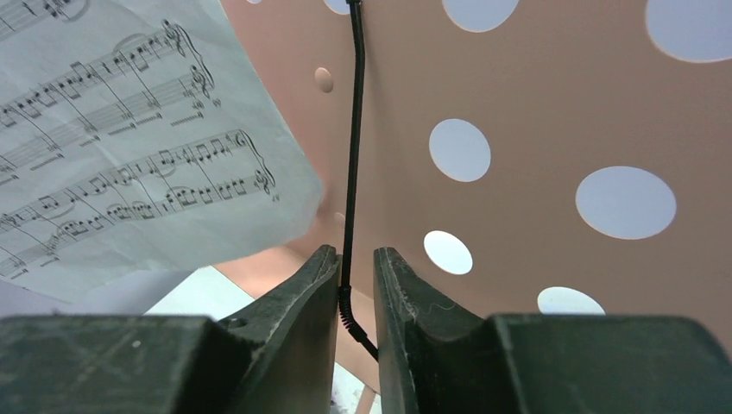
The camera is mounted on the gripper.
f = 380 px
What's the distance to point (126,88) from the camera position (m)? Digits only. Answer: 0.145
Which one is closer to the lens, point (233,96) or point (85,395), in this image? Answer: point (85,395)
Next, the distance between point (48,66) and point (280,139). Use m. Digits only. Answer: 0.091
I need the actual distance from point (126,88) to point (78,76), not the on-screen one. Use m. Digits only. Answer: 0.018
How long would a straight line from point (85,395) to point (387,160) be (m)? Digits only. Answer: 0.117
